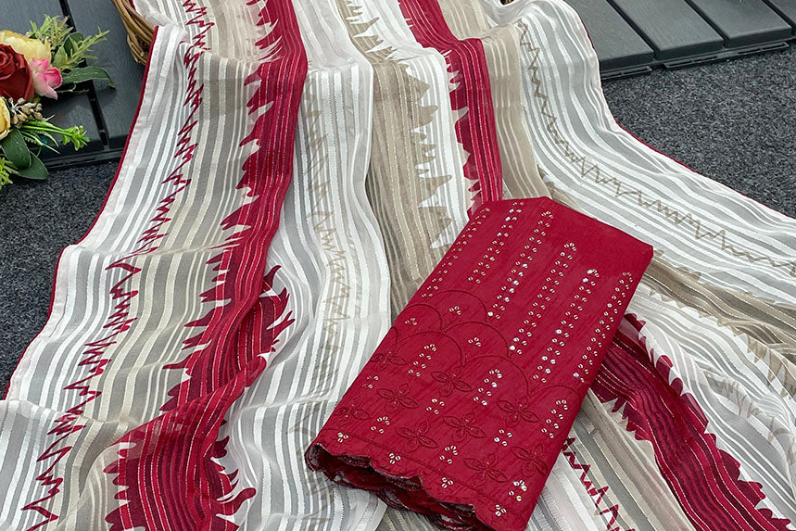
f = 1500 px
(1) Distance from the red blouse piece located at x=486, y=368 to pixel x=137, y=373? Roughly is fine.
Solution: Roughly 250mm
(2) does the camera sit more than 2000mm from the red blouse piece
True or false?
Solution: False
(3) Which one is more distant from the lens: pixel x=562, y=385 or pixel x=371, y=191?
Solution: Pixel x=371, y=191
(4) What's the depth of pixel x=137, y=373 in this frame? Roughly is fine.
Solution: Roughly 1071mm
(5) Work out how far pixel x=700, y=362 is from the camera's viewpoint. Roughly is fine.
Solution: Roughly 1062mm
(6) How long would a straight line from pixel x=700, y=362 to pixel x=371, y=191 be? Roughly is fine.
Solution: Roughly 312mm
